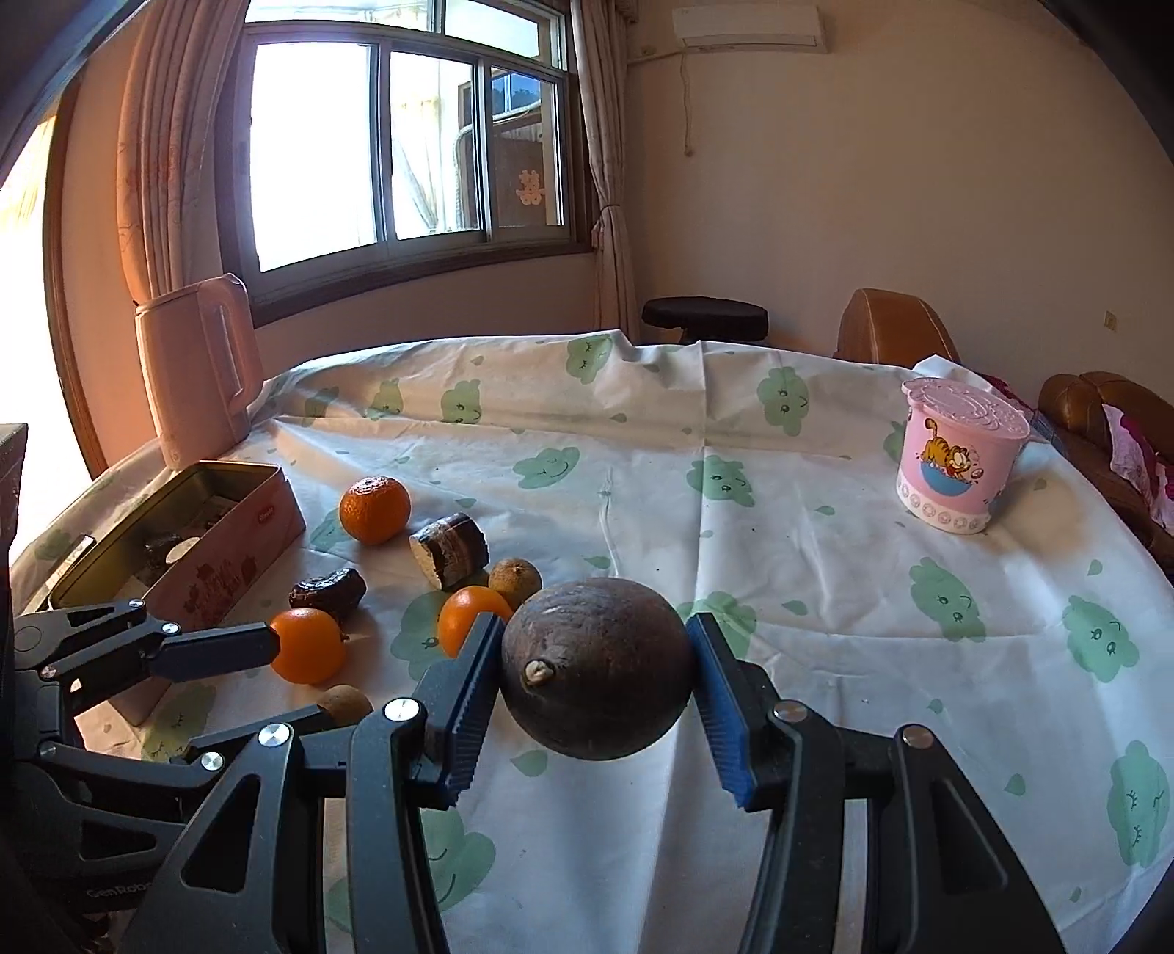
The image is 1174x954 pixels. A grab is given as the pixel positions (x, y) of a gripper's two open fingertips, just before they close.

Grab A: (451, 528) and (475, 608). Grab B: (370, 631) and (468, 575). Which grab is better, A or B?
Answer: A

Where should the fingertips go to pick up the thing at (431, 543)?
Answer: [[398, 577], [506, 546]]

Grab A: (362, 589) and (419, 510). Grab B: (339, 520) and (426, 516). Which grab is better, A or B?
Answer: B

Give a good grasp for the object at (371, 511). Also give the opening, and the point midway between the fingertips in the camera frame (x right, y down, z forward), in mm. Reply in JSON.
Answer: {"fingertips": [[330, 541], [427, 503]], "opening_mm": 68, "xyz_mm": [-133, 10, 260]}

